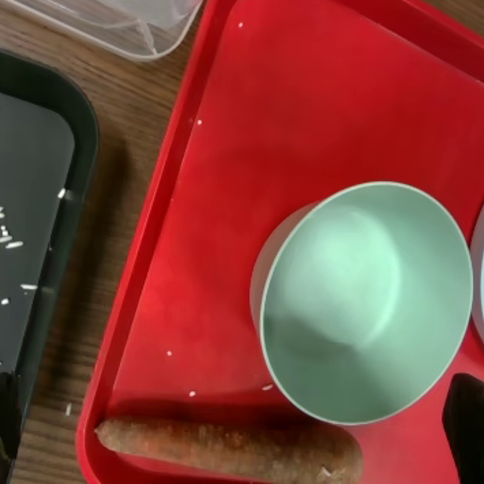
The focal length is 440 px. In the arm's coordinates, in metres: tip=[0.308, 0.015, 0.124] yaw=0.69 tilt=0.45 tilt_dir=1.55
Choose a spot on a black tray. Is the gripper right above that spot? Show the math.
Black tray: at (26, 145)
Going straight down, the gripper lands at: (151, 275)
Error right in the picture ≈ -0.055 m
Error up in the picture ≈ 0.062 m
Picture right, in the arm's axes = (cos(yaw), sin(yaw)) = (cos(0.69), sin(0.69)) = (0.771, 0.637)
Picture up, in the arm's axes = (-sin(yaw), cos(yaw)) = (-0.637, 0.771)
Move = error right × picture right + error up × picture up = -0.055 × (0.771, 0.637) + 0.062 × (-0.637, 0.771) = (-0.082, 0.013) m
Goal = tip + move = (0.308, 0.015) + (-0.082, 0.013) = (0.226, 0.028) m
Distance to move = √((-0.082)² + 0.013²) = 0.083 m
Lined up (within 0.02 m)? 0.083 ≥ 0.02, so no
